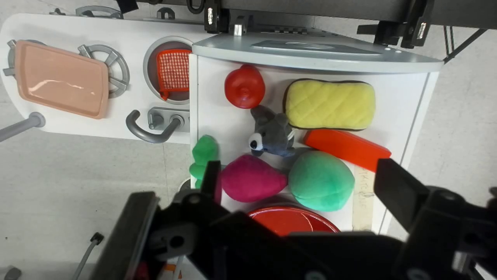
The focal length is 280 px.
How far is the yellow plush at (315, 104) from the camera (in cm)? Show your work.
Physical size ≈ 8.4 cm
Edges: (284, 103), (374, 106)
Apparent size = √((374 − 284)² + (106 − 103)²) = 90 px
Depth = focal length × physical size / apparent size = 280 × 8.4 / 90 = 26.1 cm
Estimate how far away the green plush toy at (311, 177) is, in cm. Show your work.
Physical size ≈ 6.5 cm
Edges: (291, 167), (349, 196)
Apparent size = √((349 − 291)² + (196 − 167)²) = 65 px
Depth = focal length × physical size / apparent size = 280 × 6.5 / 65 = 28.0 cm
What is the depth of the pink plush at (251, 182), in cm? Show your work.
Physical size ≈ 5.9 cm
Edges: (227, 165), (270, 195)
Apparent size = √((270 − 227)² + (195 − 165)²) = 52 px
Depth = focal length × physical size / apparent size = 280 × 5.9 / 52 = 31.8 cm
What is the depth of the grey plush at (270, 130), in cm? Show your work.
Physical size ≈ 3.7 cm
Edges: (255, 130), (291, 131)
Apparent size = √((291 − 255)² + (131 − 130)²) = 36 px
Depth = focal length × physical size / apparent size = 280 × 3.7 / 36 = 28.8 cm
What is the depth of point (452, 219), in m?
0.096
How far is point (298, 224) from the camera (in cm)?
37.4
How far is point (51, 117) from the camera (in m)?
0.760
